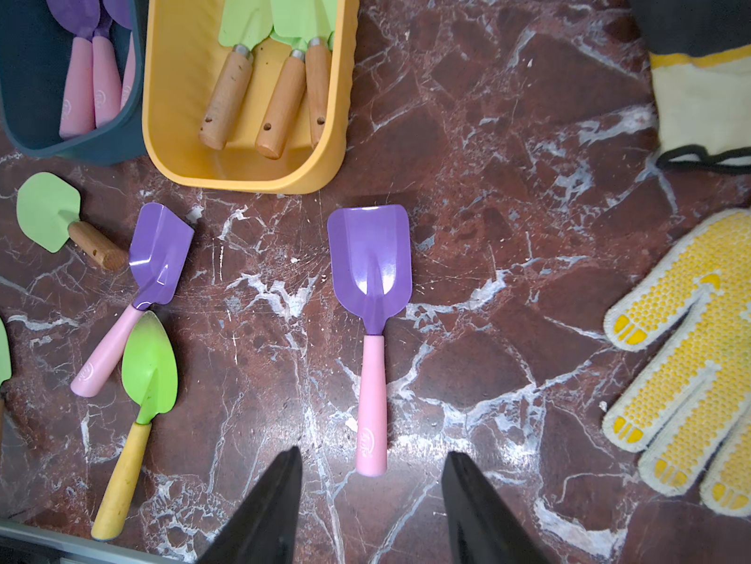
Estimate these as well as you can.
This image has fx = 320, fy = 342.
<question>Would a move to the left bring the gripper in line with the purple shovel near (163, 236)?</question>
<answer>yes</answer>
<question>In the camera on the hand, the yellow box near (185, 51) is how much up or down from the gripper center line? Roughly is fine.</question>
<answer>up by 13 cm</answer>
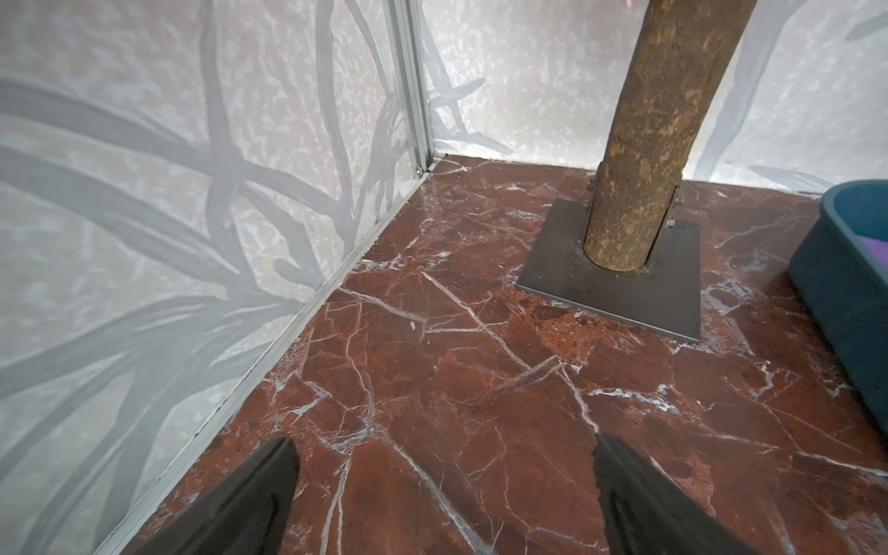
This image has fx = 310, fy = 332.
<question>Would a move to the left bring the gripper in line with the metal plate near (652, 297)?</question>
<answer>no</answer>
